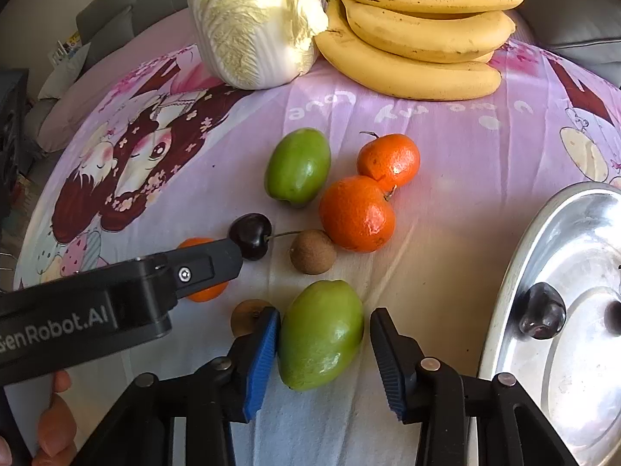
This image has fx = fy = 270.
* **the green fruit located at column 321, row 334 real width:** 3.7 centimetres
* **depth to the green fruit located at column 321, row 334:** 10.4 centimetres
